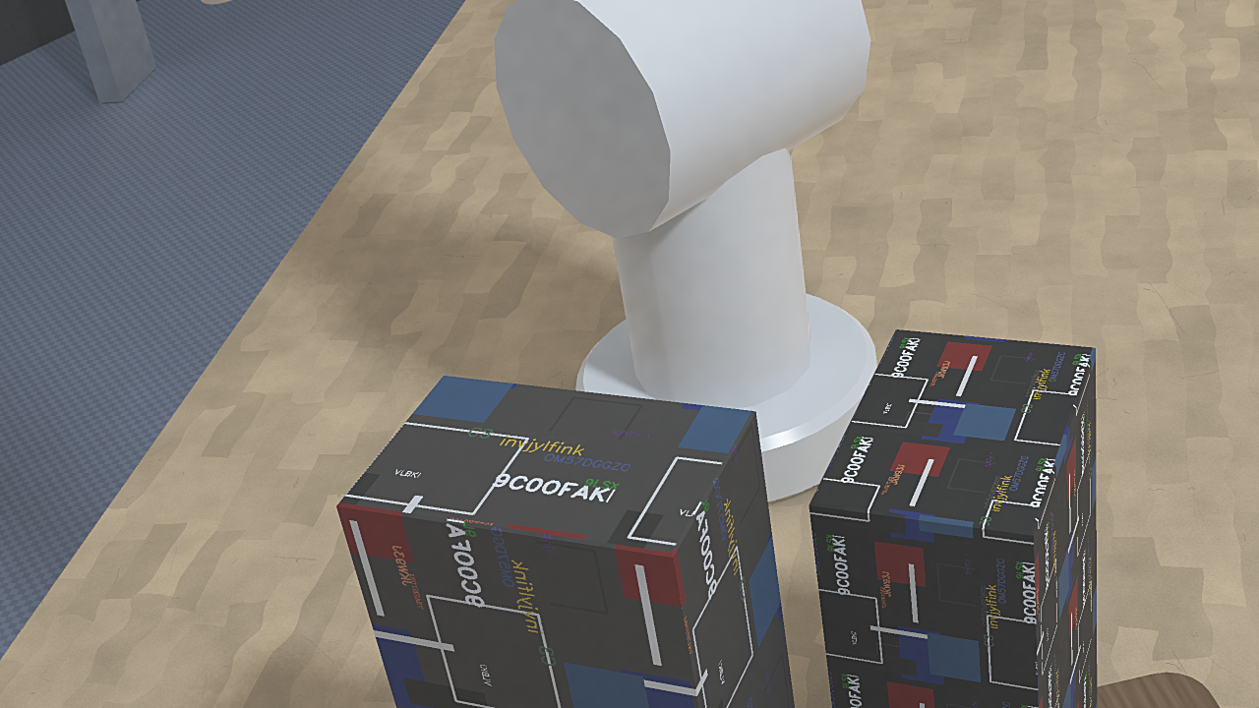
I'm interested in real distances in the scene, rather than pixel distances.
pixel column 629, row 384 → pixel column 410, row 525 length: 0.328 m
pixel column 1089, row 546 to pixel column 1051, row 199 dist: 0.413 m
viewer distance to pixel column 469, row 637: 0.495 m
pixel column 629, row 384 distance from viewpoint: 0.800 m
